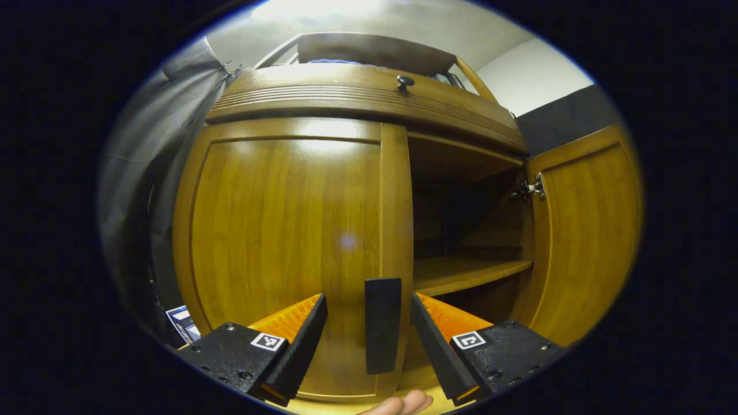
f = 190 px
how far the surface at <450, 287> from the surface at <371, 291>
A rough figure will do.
Looks like 0.13 m.

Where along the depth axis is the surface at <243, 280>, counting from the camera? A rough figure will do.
It's roughly 0.13 m from the lens.

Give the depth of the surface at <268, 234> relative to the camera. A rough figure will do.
The depth is 0.14 m.

